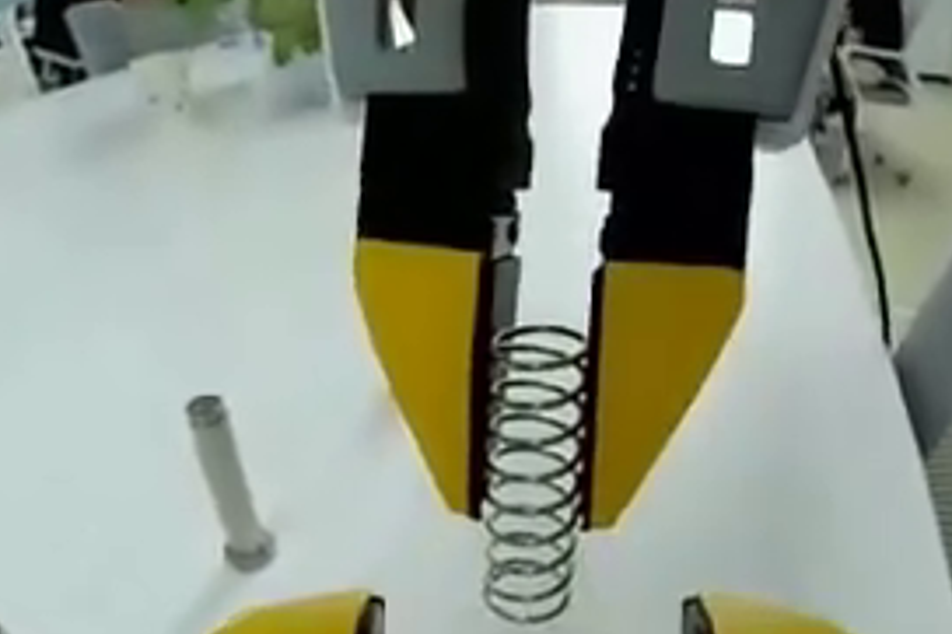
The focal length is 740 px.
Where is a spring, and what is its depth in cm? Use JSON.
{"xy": [537, 436], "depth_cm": 11.7}
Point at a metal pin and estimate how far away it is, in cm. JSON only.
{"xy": [250, 544], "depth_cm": 19.9}
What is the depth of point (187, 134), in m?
0.71
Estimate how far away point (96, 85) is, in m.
1.09
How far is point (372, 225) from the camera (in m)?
0.11
